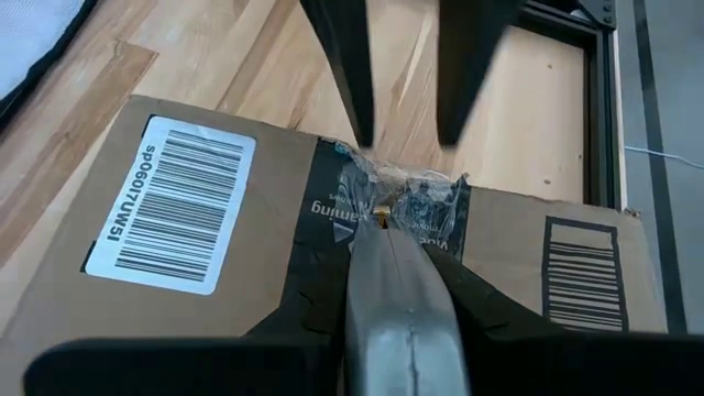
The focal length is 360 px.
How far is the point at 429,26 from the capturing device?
14.47 inches

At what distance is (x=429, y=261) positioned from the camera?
0.087 metres

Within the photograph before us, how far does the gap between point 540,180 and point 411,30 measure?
7.63 inches

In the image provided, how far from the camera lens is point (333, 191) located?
16.4cm

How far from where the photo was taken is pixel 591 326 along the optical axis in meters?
0.159

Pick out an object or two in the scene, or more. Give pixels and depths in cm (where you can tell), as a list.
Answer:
- dark printed tape strip [328, 215]: 16.1 cm
- crumpled tape [416, 197]

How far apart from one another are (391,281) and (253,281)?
0.296 ft

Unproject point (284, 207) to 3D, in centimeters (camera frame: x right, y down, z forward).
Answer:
(-3.0, 0.3, 16.1)

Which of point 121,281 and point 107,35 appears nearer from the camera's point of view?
point 121,281

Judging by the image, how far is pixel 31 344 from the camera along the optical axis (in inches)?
5.01

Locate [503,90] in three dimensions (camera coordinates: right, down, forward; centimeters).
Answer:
(14.8, -10.6, 34.7)

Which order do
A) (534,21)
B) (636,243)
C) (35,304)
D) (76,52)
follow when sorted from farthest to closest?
1. (534,21)
2. (76,52)
3. (636,243)
4. (35,304)

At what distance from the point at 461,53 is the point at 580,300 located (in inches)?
4.82

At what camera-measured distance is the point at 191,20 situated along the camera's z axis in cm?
33.5

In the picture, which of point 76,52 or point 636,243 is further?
point 76,52

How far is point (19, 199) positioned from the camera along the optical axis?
25.1 cm

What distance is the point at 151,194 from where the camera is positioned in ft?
0.506

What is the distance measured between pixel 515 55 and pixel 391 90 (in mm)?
147
